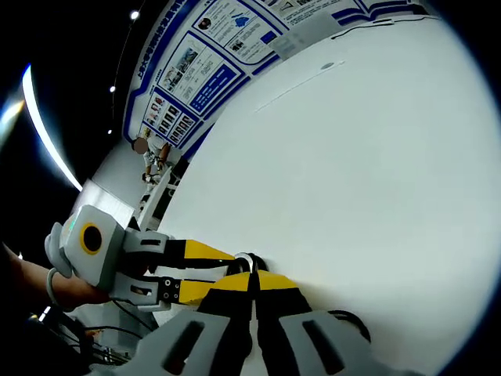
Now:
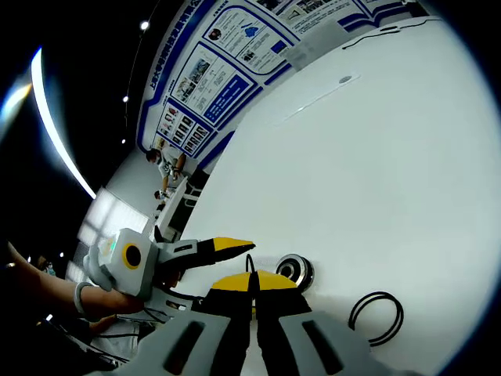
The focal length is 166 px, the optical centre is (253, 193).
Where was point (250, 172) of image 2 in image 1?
[222, 161]
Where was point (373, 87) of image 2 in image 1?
[356, 72]
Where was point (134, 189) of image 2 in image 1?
[120, 180]
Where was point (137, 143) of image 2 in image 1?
[123, 134]
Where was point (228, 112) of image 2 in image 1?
[214, 101]
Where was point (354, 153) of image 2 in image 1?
[326, 139]
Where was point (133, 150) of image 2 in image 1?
[119, 141]
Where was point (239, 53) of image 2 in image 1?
[228, 43]
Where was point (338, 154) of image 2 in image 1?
[309, 140]
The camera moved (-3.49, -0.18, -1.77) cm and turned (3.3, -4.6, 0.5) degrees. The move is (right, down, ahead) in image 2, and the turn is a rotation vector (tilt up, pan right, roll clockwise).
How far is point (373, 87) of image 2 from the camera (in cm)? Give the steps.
In image 1: (356, 72)
Lens distortion: too large to triangulate
Depth by eye ~ 21.0 cm
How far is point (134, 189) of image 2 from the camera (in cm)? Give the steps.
In image 1: (120, 180)
Lens distortion: too large to triangulate
Depth by eye ~ 370.4 cm
